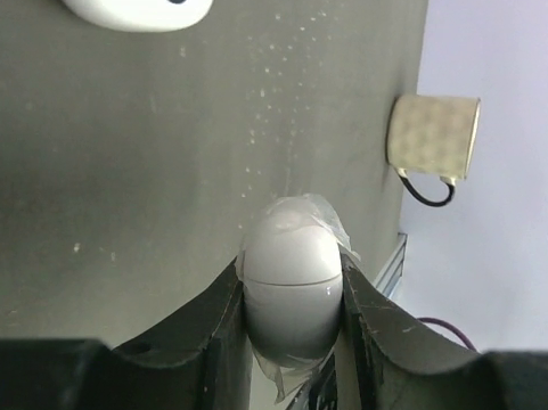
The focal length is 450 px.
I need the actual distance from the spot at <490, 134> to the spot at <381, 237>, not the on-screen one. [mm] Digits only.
237

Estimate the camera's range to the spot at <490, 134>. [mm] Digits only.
624

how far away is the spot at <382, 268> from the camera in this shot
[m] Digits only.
0.596

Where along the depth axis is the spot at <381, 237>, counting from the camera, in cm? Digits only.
55.1

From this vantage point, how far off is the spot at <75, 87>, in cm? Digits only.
12.6

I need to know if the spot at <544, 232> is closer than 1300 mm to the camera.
Yes.

